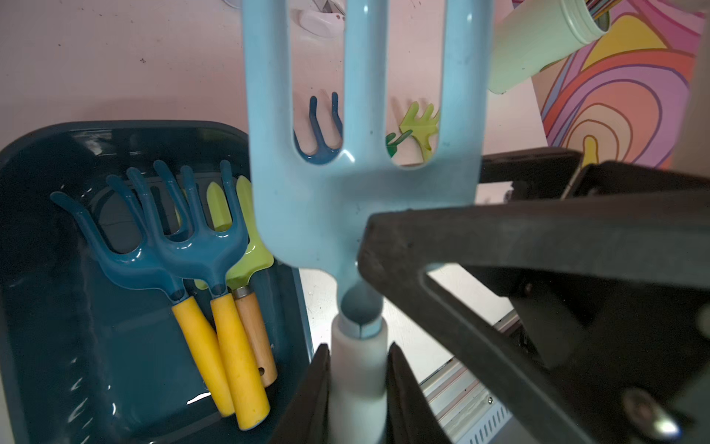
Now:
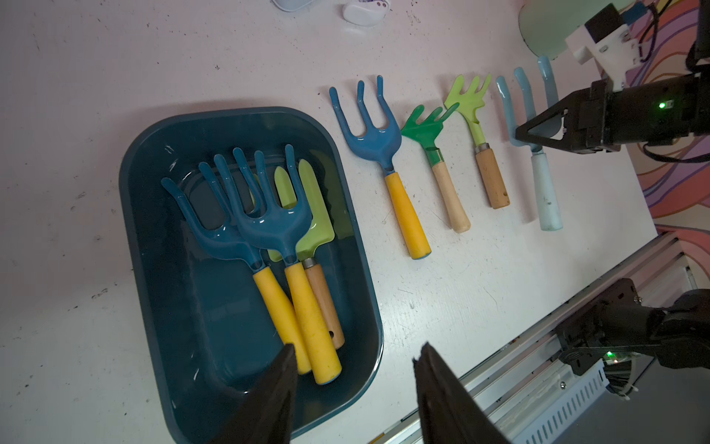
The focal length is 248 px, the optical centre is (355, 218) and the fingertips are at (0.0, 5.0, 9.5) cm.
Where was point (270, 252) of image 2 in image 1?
[194, 280]
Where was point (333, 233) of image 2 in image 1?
[272, 258]
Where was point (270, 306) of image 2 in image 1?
[191, 343]
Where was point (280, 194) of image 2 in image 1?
[212, 214]
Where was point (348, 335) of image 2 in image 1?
[283, 365]
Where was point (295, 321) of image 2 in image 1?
[220, 359]
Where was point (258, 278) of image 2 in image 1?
[178, 311]
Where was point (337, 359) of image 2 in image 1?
[266, 400]
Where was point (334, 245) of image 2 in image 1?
[272, 271]
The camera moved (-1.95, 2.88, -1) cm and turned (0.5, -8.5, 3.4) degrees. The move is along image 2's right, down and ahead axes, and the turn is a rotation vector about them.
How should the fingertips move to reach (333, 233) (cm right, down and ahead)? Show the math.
Match in image 1: (272, 258)
Lens distortion: small
With the camera's turn undone = (272, 258) rotated by (-0.5, 8.5, -3.4) degrees = (314, 262)
Parallax in y = 262 - 233 = 29 px
Pixels from centre = 262 - 218 = 44 px
Depth = (focal length * move down - pixels from centre * move ahead) / parallax = (248 * 2.88 - 44 * (-1)) / 29 = (714.24 - (-44)) / 29 = 758.24 / 29 = 26.1 cm
Right of the camera = (x - centre x) * depth / focal length = (333 - 355) * 26.1 / 248 = -2.3 cm
Down from the camera = (y - centre y) * depth / focal length = (233 - 218) * 26.1 / 248 = 1.6 cm
Offset = (right, down, depth) - fingertips = (-2.3, 1.6, 26.1) - (0.0, 5.0, 9.5) = (-2.3, -3.4, 16.6) cm
Between the fingers? no
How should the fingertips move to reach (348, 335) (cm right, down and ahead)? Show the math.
Match in image 1: (283, 365)
Lens distortion: small
With the camera's turn undone = (283, 365) rotated by (-0.5, 8.5, -3.4) degrees = (330, 367)
Parallax in y = 367 - 335 = 32 px
Pixels from centre = 367 - 218 = 149 px
Depth = (focal length * move down - pixels from centre * move ahead) / parallax = (248 * 2.88 - 149 * (-1)) / 32 = (714.24 - (-149)) / 32 = 863.24 / 32 = 27.0 cm
Right of the camera: about -0.7 cm
Down from the camera: about 11.9 cm
Offset = (right, down, depth) - fingertips = (-0.7, 11.9, 27.0) - (0.0, 5.0, 9.5) = (-0.7, 6.9, 17.5) cm
Between the fingers? no
